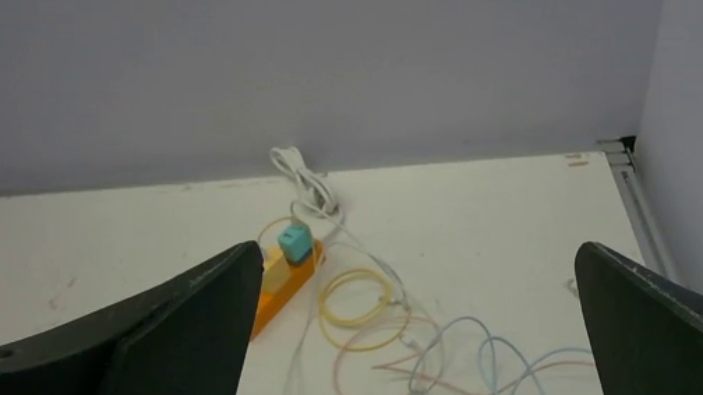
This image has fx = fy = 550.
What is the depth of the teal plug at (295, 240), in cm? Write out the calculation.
Real size ≈ 4.6 cm
Edge pixels: (288, 227), (305, 258)
Apparent size = √((305 - 288)² + (258 - 227)²) = 35 px
Distance = focal length × real size / apparent size = 550 × 4.6 / 35 = 72.3 cm
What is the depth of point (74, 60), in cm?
80.6
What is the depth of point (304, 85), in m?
0.83
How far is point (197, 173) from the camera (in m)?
0.95
